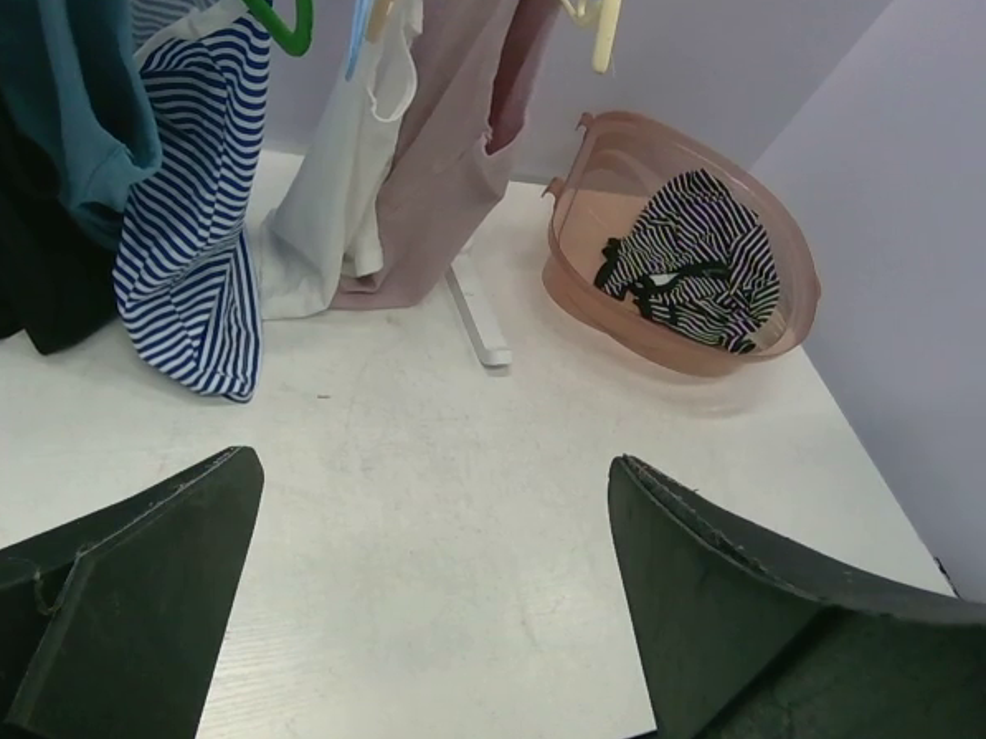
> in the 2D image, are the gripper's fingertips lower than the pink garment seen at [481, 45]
Yes
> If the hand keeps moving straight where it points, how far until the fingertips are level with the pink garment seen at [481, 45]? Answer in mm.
Approx. 414 mm
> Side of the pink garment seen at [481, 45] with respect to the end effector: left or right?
Right
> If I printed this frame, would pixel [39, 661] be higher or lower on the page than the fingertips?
Lower
